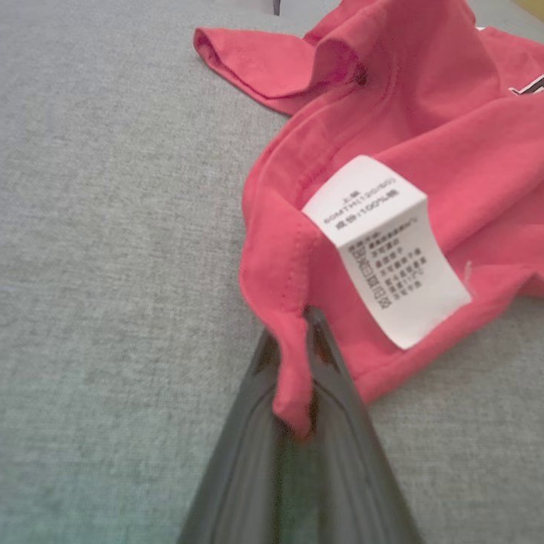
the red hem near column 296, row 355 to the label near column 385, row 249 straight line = 3.8 cm
